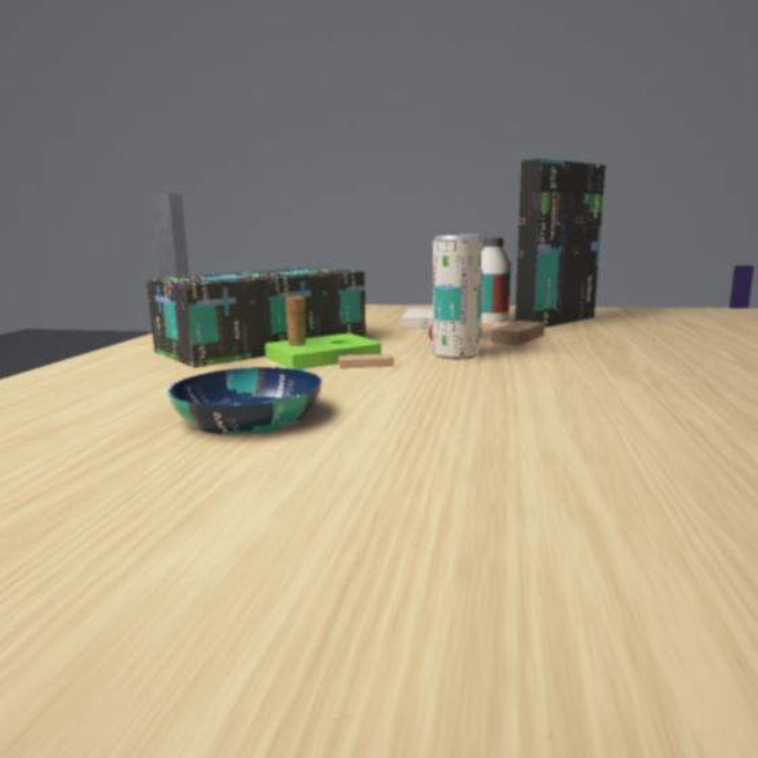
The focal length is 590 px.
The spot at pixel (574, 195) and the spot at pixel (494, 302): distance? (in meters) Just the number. 0.186
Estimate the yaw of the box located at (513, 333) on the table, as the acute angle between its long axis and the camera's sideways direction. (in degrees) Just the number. 53
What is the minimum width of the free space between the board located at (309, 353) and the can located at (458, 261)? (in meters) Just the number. 0.058
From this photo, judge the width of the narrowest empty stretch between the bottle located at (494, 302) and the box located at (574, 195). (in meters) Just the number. 0.041
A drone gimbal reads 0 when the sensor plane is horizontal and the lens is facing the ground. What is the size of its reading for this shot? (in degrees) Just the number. 76
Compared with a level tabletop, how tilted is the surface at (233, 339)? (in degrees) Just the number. 90
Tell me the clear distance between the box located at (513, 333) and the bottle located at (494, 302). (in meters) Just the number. 0.092
